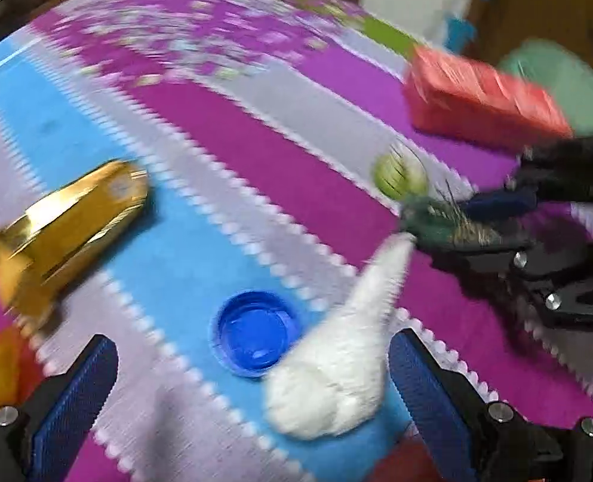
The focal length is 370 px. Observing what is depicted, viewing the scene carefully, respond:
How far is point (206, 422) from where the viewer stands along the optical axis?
0.143 meters

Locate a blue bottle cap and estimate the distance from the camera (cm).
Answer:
(254,334), 16.2 cm

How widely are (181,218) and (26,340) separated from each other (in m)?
0.109

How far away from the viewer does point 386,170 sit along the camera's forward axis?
22.0cm

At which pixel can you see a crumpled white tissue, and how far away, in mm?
[335,373], 127 mm

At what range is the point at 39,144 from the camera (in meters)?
0.210

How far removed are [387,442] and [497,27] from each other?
5.388ft

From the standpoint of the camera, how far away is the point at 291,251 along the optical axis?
7.38 inches

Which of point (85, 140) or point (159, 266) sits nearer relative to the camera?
point (159, 266)

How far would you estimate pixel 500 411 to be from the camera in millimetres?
71

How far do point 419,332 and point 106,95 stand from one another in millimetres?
266

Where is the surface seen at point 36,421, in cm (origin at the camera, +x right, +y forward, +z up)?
(-5.6, 5.9, -4.1)

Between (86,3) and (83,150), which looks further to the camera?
(86,3)

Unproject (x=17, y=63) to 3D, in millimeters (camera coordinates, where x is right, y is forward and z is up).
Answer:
(-280, 261, 186)

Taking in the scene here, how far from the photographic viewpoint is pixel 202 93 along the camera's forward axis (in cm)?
24.1

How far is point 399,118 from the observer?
245 mm

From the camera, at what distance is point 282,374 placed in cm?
12.6

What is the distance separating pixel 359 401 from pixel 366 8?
162.9cm

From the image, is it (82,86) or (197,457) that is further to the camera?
(82,86)
